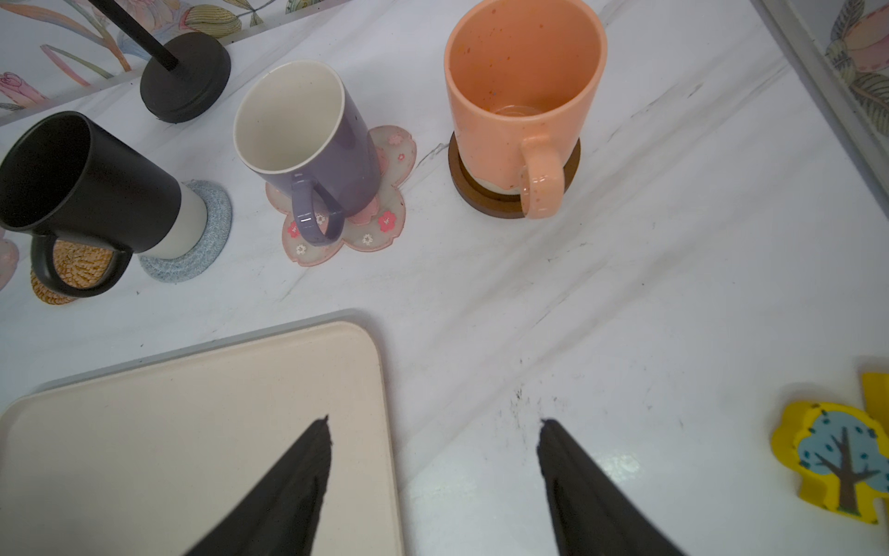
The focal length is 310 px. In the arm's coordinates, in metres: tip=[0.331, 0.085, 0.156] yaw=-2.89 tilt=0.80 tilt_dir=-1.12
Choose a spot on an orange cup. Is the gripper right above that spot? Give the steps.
Orange cup: pixel (519, 96)
Going straight down, the gripper lands at: (469, 399)
Gap right in the image ≈ 0.053 m
Gap up in the image ≈ 0.217 m
Image right, in the arm's axes = (cos(yaw), sin(yaw)) = (cos(-2.89), sin(-2.89)) = (-0.969, -0.249)
Image up, in the arm's axes = (-sin(yaw), cos(yaw)) = (0.249, -0.969)
Move = gap right × image right + gap up × image up = 0.053 × (-0.969, -0.249) + 0.217 × (0.249, -0.969) = (0.003, -0.223) m
New position = tip + move = (0.331, 0.085) + (0.003, -0.223) = (0.334, -0.138) m
Length of the move = √(0.003² + (-0.223)²) = 0.223 m
Lined up (within 0.02 m)? 0.223 ≥ 0.02, so no
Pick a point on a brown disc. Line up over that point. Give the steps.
Brown disc: pixel (471, 187)
Going straight down, the gripper lands at: (469, 399)
Gap right in the image ≈ 0.009 m
Gap up in the image ≈ 0.157 m
Image right, in the arm's axes = (cos(yaw), sin(yaw)) = (cos(-2.89), sin(-2.89)) = (-0.969, -0.249)
Image up, in the arm's axes = (-sin(yaw), cos(yaw)) = (0.249, -0.969)
Move = gap right × image right + gap up × image up = 0.009 × (-0.969, -0.249) + 0.157 × (0.249, -0.969) = (0.030, -0.154) m
New position = tip + move = (0.331, 0.085) + (0.030, -0.154) = (0.361, -0.069) m
Length of the move = √(0.030² + (-0.154)²) = 0.157 m
Lined up already (within 0.02 m)? 0.157 ≥ 0.02, so no
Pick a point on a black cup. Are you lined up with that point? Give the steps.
Black cup: pixel (87, 183)
Going straight down, the gripper lands at: (469, 399)
Gap right in the image ≈ -0.247 m
Gap up in the image ≈ 0.134 m
Image right, in the arm's axes = (cos(yaw), sin(yaw)) = (cos(-2.89), sin(-2.89)) = (-0.969, -0.249)
Image up, in the arm's axes = (-sin(yaw), cos(yaw)) = (0.249, -0.969)
Move = gap right × image right + gap up × image up = -0.247 × (-0.969, -0.249) + 0.134 × (0.249, -0.969) = (0.273, -0.068) m
New position = tip + move = (0.331, 0.085) + (0.273, -0.068) = (0.604, 0.017) m
Length of the move = √(0.273² + (-0.068)²) = 0.281 m
Lined up (within 0.02 m)? 0.281 ≥ 0.02, so no
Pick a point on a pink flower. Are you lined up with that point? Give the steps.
Pink flower: pixel (385, 225)
Going straight down, the gripper lands at: (469, 399)
Gap right in the image ≈ -0.068 m
Gap up in the image ≈ 0.134 m
Image right, in the arm's axes = (cos(yaw), sin(yaw)) = (cos(-2.89), sin(-2.89)) = (-0.969, -0.249)
Image up, in the arm's axes = (-sin(yaw), cos(yaw)) = (0.249, -0.969)
Move = gap right × image right + gap up × image up = -0.068 × (-0.969, -0.249) + 0.134 × (0.249, -0.969) = (0.099, -0.113) m
New position = tip + move = (0.331, 0.085) + (0.099, -0.113) = (0.430, -0.028) m
Length of the move = √(0.099² + (-0.113)²) = 0.150 m
Lined up (within 0.02 m)? 0.150 ≥ 0.02, so no
